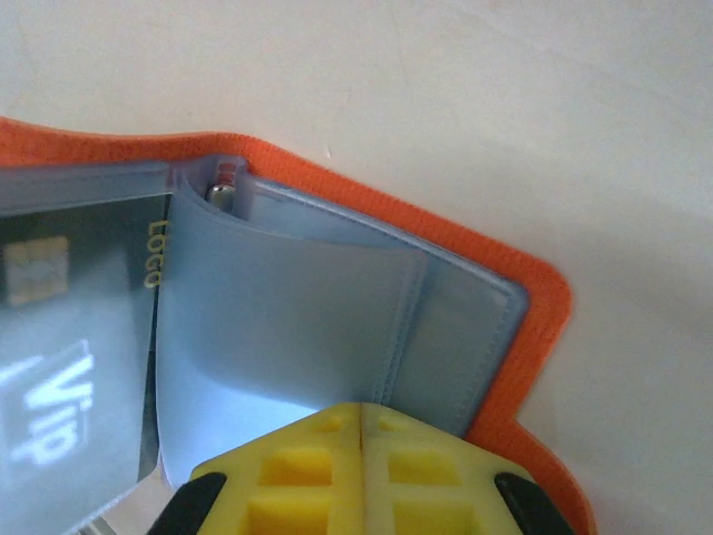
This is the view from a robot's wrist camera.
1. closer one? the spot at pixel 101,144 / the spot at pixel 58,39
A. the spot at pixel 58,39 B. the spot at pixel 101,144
B
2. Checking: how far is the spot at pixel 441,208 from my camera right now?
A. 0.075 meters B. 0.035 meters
A
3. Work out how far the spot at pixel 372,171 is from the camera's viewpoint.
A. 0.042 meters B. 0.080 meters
B
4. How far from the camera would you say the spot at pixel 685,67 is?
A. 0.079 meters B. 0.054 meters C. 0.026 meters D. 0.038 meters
B
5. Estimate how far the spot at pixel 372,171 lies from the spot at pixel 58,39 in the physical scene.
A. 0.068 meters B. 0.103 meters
B
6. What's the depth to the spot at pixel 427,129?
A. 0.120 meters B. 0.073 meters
B
